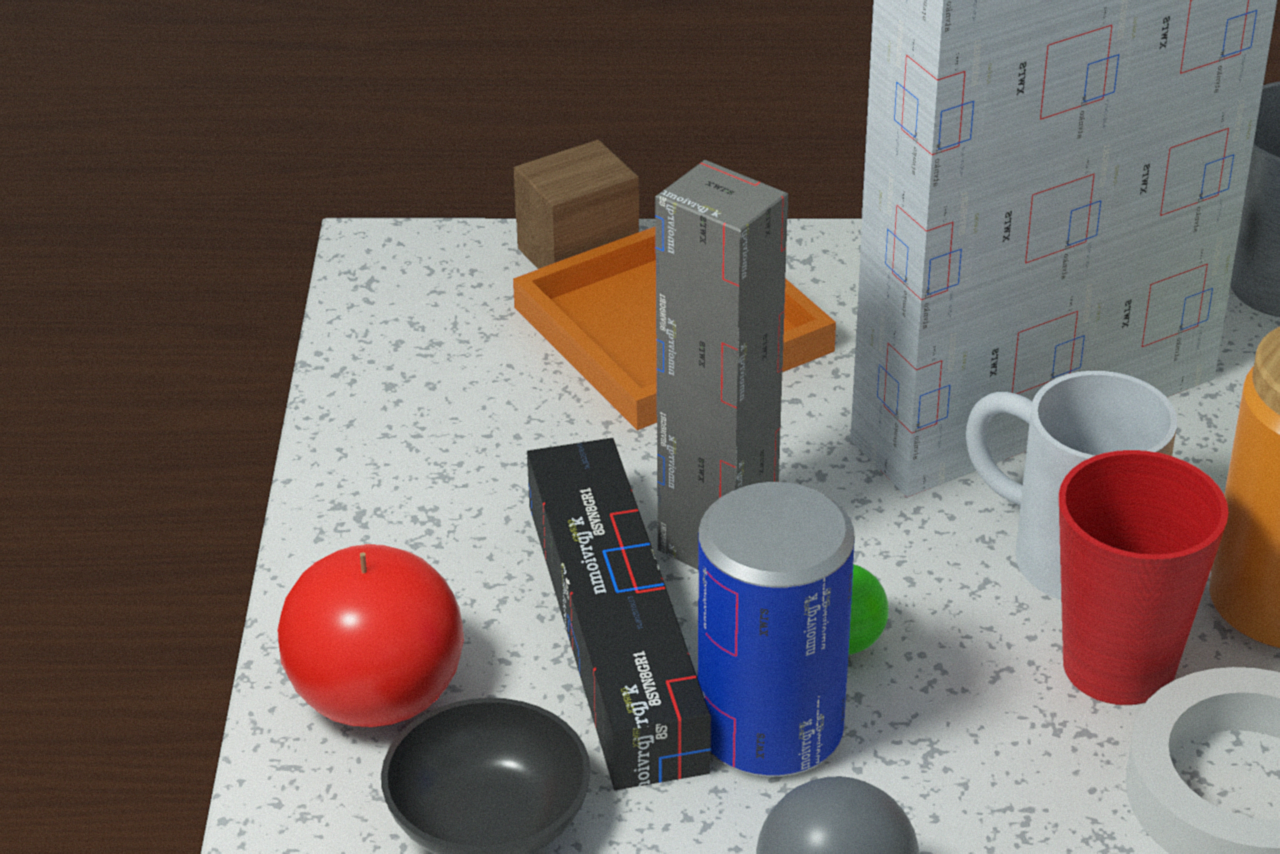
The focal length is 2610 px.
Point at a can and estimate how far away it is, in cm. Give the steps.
Position in the image: (774, 626)
Edge pixels: (770, 776), (778, 482)
Size in pixels = √((778 − 770)² + (776 − 482)²) = 294 px
Physical size ≈ 13.3 cm
Depth = focal length × physical size ÷ size in pixels = 2610 × 13.3 ÷ 294 = 118.1 cm
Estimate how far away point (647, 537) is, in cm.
122.5
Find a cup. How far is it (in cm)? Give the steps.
Position in the image: (1129, 592)
Edge pixels: (1141, 450), (1148, 698)
Size in pixels = √((1148 − 1141)² + (698 − 450)²) = 248 px
Physical size ≈ 11.3 cm
Depth = focal length × physical size ÷ size in pixels = 2610 × 11.3 ÷ 248 = 118.9 cm
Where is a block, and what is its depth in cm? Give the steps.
Position in the image: (574, 203)
Edge pixels: (516, 221), (638, 180)
Size in pixels = √((638 − 516)² + (221 − 180)²) = 129 px
Physical size ≈ 7.4 cm
Depth = focal length × physical size ÷ size in pixels = 2610 × 7.4 ÷ 129 = 149.7 cm
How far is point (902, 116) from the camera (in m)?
1.19
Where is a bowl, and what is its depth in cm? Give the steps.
Position in the image: (486, 777)
Edge pixels: (381, 775), (589, 775)
Size in pixels = 589 − 381 = 208 px
Physical size ≈ 8.9 cm
Depth = focal length × physical size ÷ size in pixels = 2610 × 8.9 ÷ 208 = 111.7 cm
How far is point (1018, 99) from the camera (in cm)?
118.3
